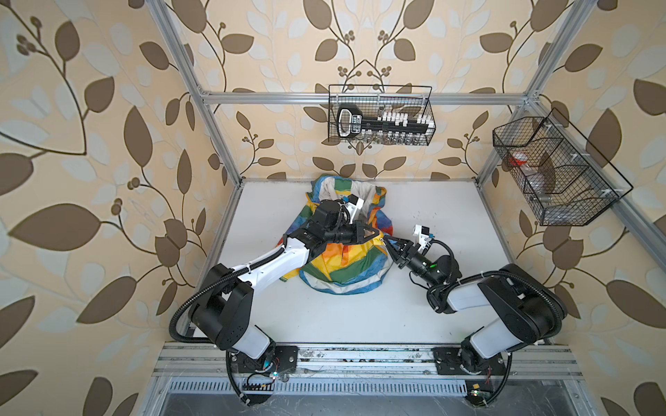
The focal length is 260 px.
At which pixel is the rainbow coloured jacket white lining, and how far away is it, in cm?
(363, 267), 91.8 cm
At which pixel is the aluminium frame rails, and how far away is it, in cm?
(541, 379), 76.1 cm
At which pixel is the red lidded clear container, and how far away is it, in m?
(519, 158), 0.817 m
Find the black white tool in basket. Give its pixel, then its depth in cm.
(350, 121), 84.4 cm
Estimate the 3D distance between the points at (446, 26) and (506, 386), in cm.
105.1
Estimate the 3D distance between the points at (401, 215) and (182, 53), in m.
0.97
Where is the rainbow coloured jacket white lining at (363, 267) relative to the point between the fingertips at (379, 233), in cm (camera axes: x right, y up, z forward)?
-3.9, -13.8, 13.6
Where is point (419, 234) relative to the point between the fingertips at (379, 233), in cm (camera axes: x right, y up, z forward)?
12.4, -0.4, 0.8
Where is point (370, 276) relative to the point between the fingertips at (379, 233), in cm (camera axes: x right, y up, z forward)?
-1.6, -16.2, 10.9
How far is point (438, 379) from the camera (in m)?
0.73
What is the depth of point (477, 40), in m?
0.80
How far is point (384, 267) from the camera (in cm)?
89.6
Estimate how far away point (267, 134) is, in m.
1.07
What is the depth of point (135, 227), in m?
0.68
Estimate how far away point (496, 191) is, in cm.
117.8
